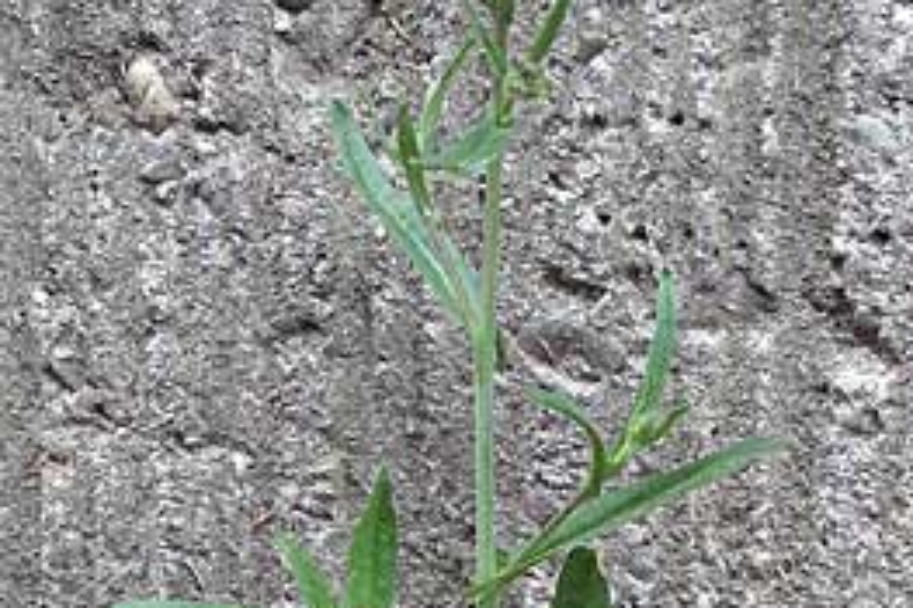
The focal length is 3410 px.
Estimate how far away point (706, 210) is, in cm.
69.6
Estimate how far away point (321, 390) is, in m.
0.719
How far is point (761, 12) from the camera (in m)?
0.686
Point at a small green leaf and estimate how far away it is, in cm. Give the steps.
Location: (633, 502)
Edges: (487, 585), (775, 439)
Apparent span = √((775 - 487)² + (585 - 439)²) = 323 px
Real span ≈ 6.1 cm
Distance = focal length · real span / apparent span = 3410 · 6.1 / 323 = 64.4 cm
